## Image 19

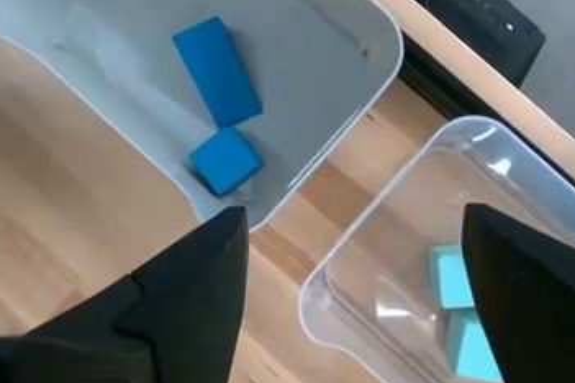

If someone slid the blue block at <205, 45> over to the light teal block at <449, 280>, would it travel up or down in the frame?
down
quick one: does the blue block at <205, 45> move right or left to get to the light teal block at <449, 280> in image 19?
right
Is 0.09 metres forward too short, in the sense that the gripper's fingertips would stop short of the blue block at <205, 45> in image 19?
yep
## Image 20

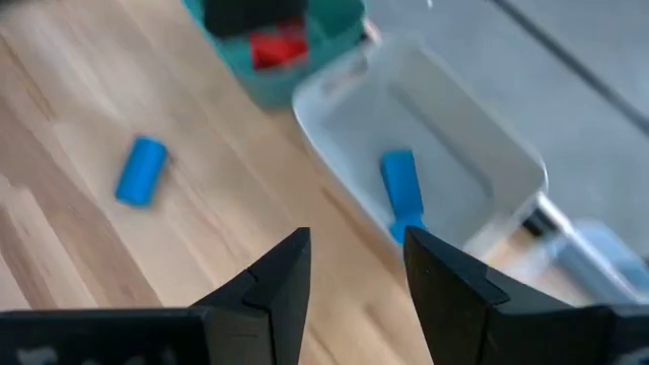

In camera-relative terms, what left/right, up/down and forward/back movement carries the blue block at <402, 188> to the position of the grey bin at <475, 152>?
right 0.075 metres, up 0.036 metres and forward 0.005 metres
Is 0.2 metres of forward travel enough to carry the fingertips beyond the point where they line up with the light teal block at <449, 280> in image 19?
yep
